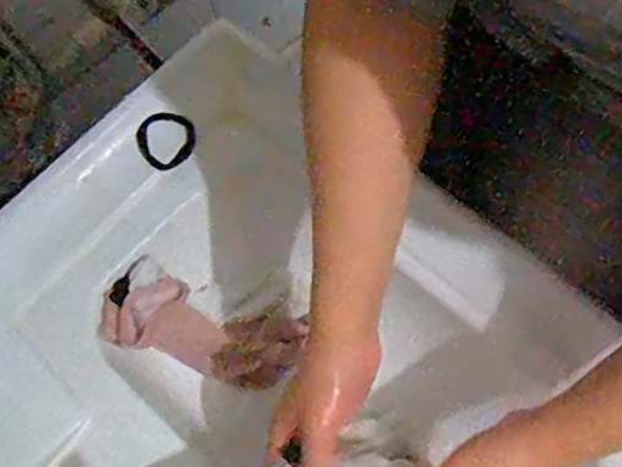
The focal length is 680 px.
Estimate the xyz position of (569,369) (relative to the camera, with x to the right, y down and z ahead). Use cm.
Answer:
(19.0, 10.0, 50.6)

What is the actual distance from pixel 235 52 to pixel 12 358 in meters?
0.321

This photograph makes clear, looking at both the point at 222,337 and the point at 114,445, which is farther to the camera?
the point at 222,337

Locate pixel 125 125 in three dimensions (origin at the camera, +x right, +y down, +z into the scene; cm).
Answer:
(-16.1, -9.3, 59.0)

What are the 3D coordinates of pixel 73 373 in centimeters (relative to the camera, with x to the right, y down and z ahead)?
(-18.9, 11.1, 53.9)

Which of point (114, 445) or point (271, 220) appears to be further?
point (271, 220)

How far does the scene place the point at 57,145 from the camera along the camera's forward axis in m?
0.580

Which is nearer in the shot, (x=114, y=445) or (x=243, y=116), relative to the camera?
(x=114, y=445)

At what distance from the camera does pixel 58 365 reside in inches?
21.11

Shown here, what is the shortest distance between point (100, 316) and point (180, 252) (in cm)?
8.5

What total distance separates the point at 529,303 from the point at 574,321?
0.112ft

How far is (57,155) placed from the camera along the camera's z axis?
575mm

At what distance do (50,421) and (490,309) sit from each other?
1.141ft

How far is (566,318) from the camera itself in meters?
0.512

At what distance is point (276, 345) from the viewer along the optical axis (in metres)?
0.608

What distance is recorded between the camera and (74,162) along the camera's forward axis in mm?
575

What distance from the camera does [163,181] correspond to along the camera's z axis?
0.589 metres

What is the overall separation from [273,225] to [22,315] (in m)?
0.222

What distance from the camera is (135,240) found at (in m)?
0.574

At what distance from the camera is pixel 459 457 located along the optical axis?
1.391 feet

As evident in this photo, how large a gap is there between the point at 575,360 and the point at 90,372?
0.374 metres
